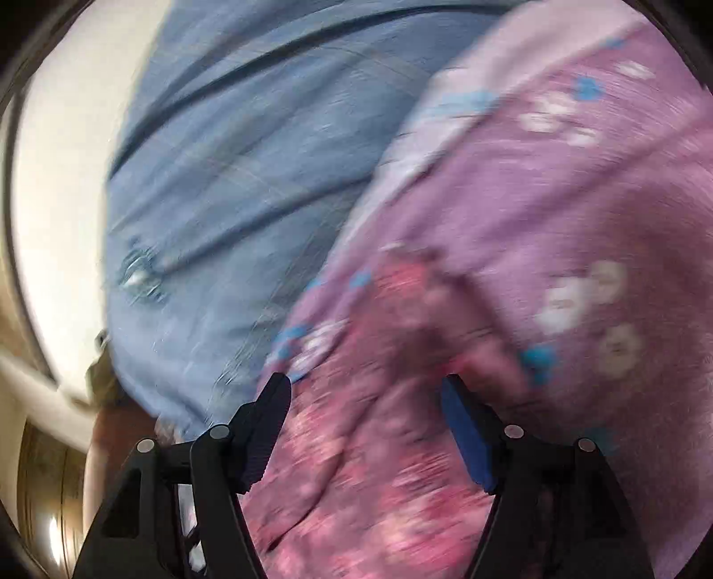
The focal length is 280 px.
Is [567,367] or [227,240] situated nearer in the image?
[567,367]

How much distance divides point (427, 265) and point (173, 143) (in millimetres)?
288

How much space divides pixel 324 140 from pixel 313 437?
0.818 feet

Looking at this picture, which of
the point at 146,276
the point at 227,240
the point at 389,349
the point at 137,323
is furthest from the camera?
the point at 137,323

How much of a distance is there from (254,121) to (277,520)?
0.370m

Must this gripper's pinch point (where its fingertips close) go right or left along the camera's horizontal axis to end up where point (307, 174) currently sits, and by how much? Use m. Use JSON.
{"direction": "left", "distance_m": 0.047}

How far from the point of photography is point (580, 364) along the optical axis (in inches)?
3.04

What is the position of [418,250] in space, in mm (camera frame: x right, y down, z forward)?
(37, -34, 172)

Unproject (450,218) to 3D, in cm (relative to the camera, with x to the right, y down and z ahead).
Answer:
(5.4, -5.2, 15.5)

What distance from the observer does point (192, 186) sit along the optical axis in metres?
0.232

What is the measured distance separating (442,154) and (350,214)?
105 millimetres

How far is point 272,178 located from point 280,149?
0.093 ft

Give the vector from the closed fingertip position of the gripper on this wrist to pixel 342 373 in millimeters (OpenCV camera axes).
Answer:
(-16, 18, 82)

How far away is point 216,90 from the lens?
173 millimetres

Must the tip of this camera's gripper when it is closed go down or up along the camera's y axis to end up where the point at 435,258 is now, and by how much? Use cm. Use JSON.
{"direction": "up", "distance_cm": 6.4}

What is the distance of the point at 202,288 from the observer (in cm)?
31.3

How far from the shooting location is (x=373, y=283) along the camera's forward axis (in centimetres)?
20.6

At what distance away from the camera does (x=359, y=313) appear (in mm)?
221

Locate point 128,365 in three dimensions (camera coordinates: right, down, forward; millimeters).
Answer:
(-546, 145, 460)

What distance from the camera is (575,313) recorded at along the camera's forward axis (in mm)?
84

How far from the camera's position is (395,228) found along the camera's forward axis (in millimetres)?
192

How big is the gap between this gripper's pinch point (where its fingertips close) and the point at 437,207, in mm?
114

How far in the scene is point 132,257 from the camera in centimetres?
29.6

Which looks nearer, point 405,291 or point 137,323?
point 405,291

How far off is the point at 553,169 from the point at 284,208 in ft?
0.710

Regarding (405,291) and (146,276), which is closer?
(405,291)

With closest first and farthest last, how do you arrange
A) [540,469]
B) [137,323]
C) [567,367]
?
[540,469], [567,367], [137,323]
